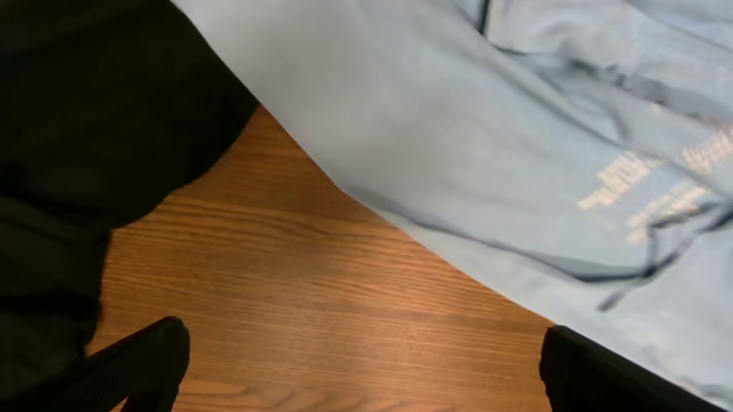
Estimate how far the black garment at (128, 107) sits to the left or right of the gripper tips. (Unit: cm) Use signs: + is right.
-14.5

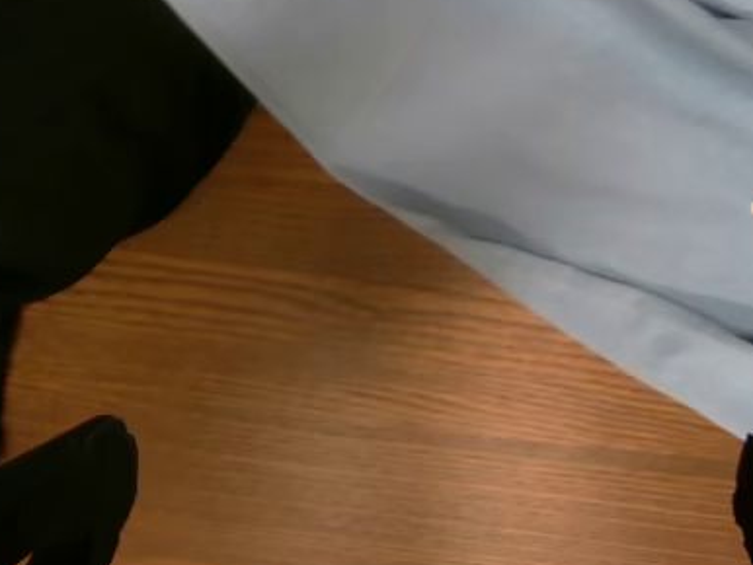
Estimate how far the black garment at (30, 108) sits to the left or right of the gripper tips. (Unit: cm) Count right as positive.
-15.4

